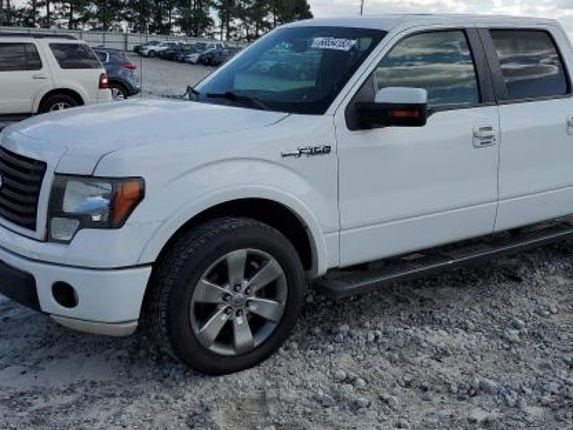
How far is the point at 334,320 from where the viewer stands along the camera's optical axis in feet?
15.7

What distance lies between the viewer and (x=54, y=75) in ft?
44.2

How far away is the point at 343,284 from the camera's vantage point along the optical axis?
4165mm

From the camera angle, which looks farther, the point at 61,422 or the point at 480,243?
the point at 480,243

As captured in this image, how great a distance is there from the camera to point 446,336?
14.7 ft

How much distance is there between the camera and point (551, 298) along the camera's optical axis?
16.9ft

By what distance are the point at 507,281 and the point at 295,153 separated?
2.35 m

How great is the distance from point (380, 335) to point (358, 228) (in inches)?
27.6

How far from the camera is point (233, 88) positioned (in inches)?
186

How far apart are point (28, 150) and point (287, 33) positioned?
6.43 feet

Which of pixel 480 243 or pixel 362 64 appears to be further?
pixel 480 243

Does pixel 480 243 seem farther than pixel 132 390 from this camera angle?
Yes

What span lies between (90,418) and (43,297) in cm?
61

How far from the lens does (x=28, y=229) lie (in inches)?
150

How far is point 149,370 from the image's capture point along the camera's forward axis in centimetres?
409

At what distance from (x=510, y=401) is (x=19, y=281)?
245 cm

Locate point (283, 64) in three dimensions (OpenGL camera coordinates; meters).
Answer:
(-0.02, 0.94, -4.69)

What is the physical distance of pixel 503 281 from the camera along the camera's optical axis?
5474 mm

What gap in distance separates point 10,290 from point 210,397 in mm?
1112

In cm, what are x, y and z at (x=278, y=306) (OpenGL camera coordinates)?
(-4, -48, -398)

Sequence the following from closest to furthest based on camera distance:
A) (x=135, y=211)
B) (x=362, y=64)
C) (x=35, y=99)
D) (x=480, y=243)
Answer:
(x=135, y=211) < (x=362, y=64) < (x=480, y=243) < (x=35, y=99)

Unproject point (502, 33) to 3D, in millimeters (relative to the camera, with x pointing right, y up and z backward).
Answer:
(1465, 1232, -5000)

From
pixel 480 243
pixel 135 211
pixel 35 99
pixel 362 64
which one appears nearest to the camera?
pixel 135 211
